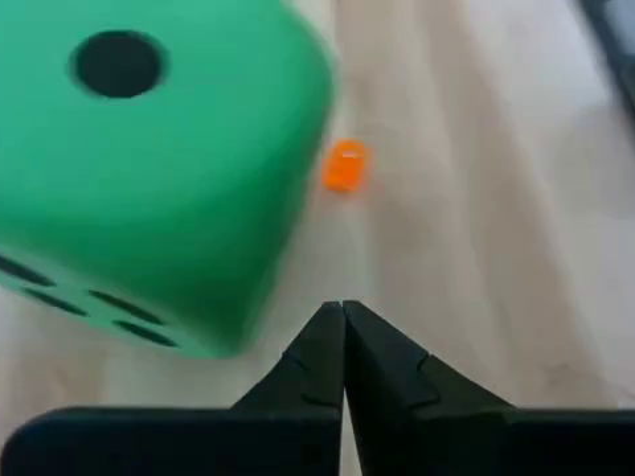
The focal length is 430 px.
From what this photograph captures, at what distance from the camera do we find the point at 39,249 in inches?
2.78

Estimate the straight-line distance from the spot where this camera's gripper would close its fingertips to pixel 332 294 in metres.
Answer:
0.044

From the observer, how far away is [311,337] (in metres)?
0.082

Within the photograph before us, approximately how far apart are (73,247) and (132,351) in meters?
0.075

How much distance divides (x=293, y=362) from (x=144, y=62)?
62 millimetres

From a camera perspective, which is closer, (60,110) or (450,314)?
(60,110)

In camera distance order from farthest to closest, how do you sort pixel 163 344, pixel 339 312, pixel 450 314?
pixel 450 314 → pixel 163 344 → pixel 339 312

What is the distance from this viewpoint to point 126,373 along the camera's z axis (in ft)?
0.431

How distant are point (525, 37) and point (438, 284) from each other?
0.154 meters

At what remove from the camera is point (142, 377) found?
5.19 inches

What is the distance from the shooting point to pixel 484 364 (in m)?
0.152

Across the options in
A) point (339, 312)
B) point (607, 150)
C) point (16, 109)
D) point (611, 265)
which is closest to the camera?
point (16, 109)

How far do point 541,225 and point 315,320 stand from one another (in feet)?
0.428

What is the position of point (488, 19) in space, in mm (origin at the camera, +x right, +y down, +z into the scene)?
(91, -116, 229)

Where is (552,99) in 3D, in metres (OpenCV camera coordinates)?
(0.114, -0.067, 0.212)

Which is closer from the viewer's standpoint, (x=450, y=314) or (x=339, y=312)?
(x=339, y=312)

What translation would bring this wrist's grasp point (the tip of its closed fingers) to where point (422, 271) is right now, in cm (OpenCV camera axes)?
(3.3, -0.7, 5.3)

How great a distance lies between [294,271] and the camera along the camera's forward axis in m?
0.154

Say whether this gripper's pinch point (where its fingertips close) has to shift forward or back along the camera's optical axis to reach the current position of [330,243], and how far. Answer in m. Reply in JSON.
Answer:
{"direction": "forward", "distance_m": 0.052}

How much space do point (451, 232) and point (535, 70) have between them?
0.360 feet

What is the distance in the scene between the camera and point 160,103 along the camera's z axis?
0.077 meters

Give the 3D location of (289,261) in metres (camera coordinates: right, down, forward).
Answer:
(-0.011, 0.008, 0.156)

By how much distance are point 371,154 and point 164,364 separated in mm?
114

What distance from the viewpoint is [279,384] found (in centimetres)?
6.4

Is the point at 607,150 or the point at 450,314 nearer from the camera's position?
the point at 450,314

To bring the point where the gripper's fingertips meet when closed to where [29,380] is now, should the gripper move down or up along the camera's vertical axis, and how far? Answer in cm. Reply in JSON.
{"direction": "down", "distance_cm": 2.3}

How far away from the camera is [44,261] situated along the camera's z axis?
7.3cm
